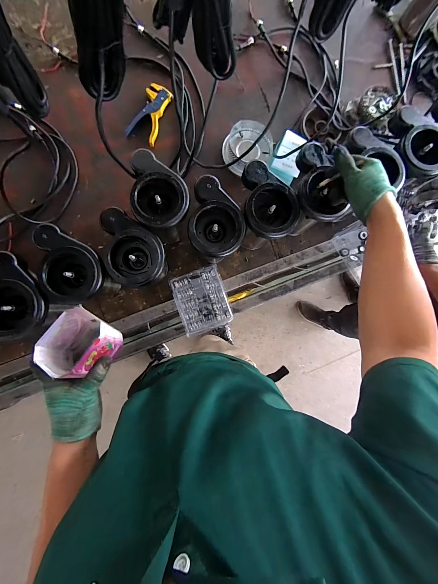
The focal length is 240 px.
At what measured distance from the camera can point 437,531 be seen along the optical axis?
0.544 feet

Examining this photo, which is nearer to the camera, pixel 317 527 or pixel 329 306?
pixel 317 527

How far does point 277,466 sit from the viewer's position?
0.219 meters

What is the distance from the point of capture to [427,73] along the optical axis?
0.704 metres

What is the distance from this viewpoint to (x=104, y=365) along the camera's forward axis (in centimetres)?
36.3

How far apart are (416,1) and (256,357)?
144.1cm

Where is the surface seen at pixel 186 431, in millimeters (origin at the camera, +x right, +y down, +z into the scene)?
(-38, 163, 274)

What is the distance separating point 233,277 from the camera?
2.188 ft

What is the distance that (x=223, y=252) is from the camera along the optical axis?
48.9 cm

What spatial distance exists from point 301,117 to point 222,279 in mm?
525

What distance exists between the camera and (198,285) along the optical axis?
0.639 metres

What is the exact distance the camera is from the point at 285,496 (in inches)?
7.73

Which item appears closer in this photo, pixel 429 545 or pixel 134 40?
pixel 429 545

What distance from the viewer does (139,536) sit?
188 mm

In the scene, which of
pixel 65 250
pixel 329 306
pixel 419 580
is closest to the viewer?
pixel 419 580

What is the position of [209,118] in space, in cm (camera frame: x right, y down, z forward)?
(-2.8, -49.9, 67.9)

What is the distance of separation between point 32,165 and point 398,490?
3.069ft

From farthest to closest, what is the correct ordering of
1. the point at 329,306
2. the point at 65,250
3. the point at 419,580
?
the point at 329,306, the point at 65,250, the point at 419,580

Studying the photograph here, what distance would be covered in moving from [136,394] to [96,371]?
108mm

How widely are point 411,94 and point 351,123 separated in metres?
0.222

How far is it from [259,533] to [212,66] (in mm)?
560

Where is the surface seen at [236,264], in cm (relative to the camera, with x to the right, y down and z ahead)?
(4.9, -7.8, 66.3)
